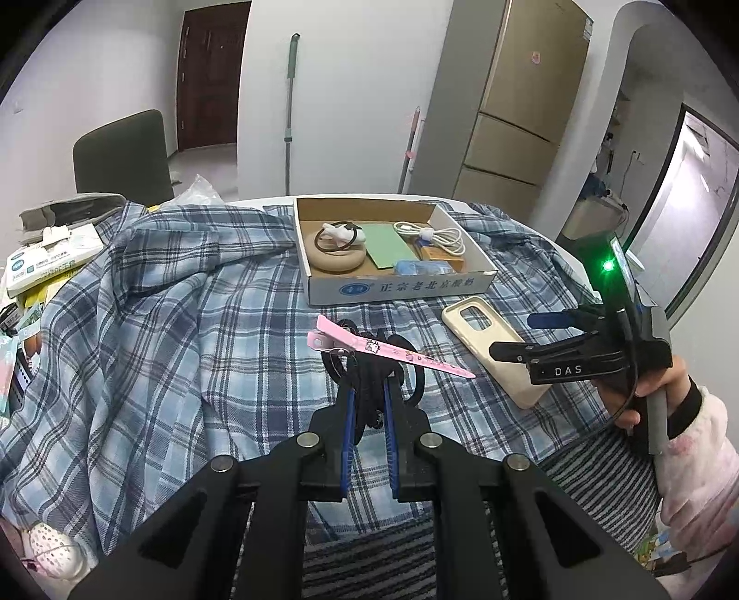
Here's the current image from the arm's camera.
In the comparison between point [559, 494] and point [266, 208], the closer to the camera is point [559, 494].
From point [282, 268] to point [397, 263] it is 13.9 cm.
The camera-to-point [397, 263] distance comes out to 33.9 cm.
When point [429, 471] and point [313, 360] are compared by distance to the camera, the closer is point [429, 471].
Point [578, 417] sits 24.3 cm from the camera.
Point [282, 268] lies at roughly 32.9 cm from the camera.
